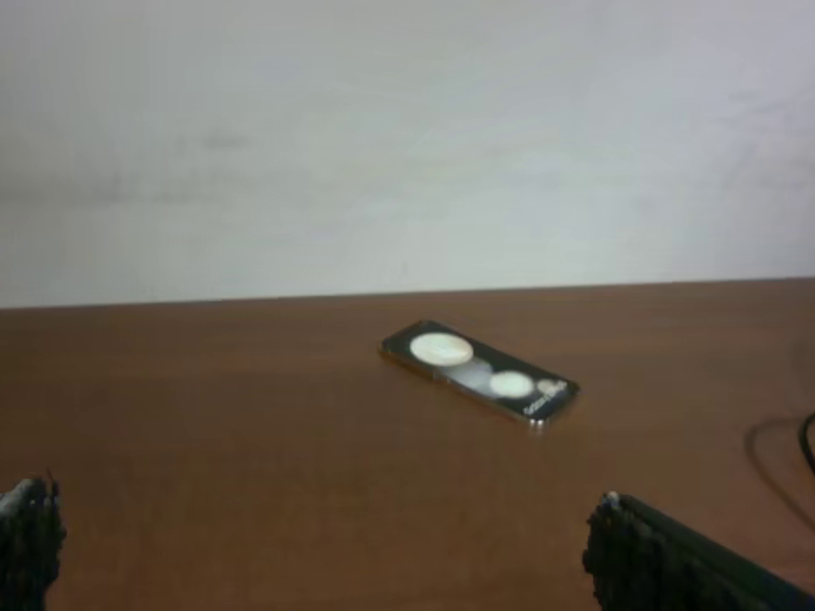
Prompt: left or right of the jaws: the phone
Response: right

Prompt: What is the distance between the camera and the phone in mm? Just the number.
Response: 504

